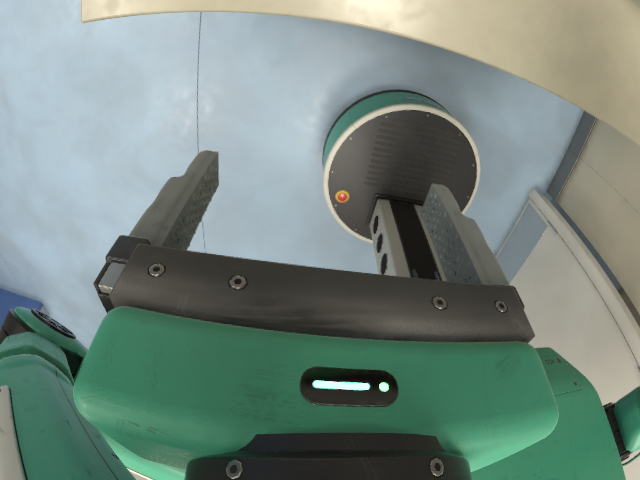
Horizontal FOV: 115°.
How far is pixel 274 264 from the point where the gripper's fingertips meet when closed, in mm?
92

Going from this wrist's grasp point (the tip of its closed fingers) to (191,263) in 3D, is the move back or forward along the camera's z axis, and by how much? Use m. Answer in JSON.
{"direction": "back", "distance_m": 0.088}

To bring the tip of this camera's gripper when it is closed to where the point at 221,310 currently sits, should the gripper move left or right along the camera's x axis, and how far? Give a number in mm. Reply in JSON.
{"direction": "left", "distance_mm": 24}

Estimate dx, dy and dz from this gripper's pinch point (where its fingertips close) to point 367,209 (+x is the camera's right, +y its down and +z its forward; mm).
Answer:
(169, -80, 983)

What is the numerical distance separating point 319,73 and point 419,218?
0.641 meters

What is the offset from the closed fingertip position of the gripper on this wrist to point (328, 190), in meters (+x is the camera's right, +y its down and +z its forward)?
(0.027, -0.141, 0.934)

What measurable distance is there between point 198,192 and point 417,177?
102.5cm

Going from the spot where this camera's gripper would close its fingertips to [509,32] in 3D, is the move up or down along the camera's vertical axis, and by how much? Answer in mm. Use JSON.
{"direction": "up", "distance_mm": 215}

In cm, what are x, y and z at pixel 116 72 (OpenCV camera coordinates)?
(-84.7, -69.7, 101.6)

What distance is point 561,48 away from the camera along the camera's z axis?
0.275m

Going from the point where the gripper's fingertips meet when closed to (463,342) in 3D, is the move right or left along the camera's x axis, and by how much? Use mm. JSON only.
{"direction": "right", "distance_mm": 32}

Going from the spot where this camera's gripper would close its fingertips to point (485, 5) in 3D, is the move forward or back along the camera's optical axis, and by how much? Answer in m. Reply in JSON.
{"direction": "forward", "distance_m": 0.097}

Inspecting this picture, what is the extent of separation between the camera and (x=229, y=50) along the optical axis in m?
1.008

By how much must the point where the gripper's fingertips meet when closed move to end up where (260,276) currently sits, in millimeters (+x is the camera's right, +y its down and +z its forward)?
(-17, 39, -87)

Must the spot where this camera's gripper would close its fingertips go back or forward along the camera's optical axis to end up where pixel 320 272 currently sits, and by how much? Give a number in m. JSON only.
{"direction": "back", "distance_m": 0.083}

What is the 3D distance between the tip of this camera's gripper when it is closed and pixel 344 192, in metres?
0.949

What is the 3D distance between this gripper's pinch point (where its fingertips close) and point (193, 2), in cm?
29.1

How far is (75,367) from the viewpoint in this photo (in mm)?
228

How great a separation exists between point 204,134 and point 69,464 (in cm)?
133.2

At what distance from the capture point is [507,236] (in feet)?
5.138
